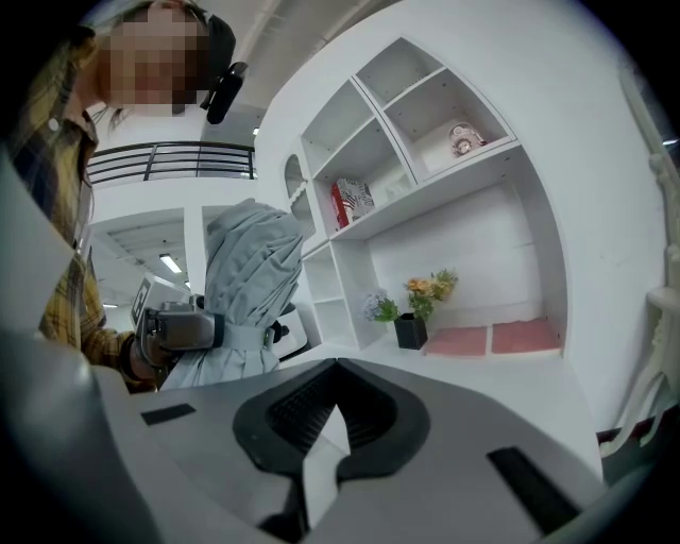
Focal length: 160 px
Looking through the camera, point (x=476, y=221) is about 44.9cm away.
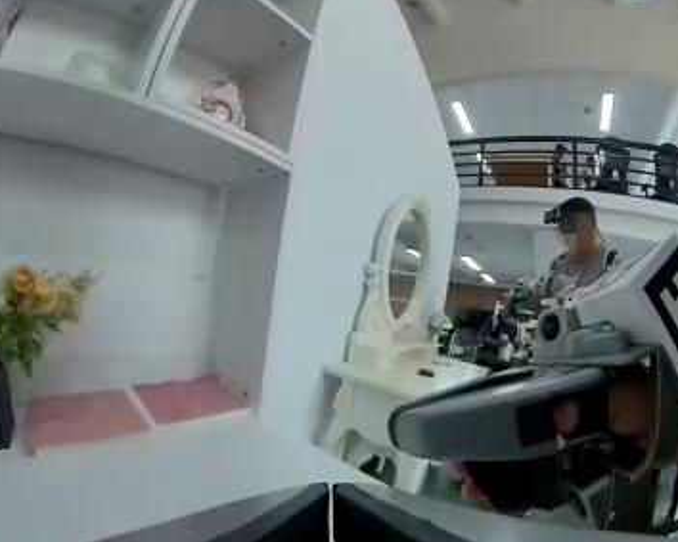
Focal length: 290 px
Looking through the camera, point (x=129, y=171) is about 52.2cm away.
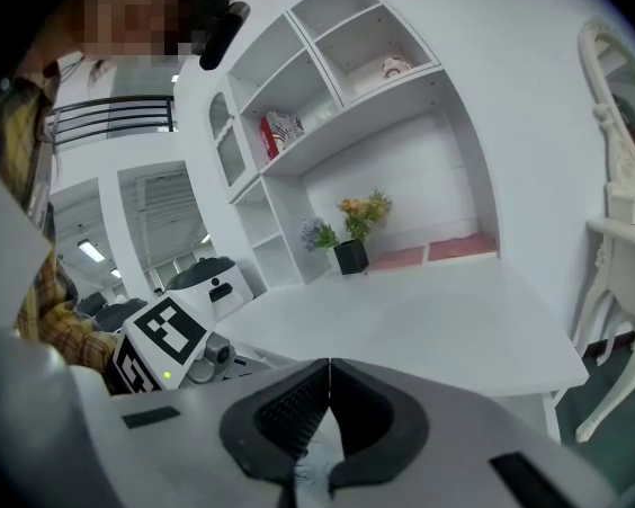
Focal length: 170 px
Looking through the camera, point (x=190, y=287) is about 89.0cm away.
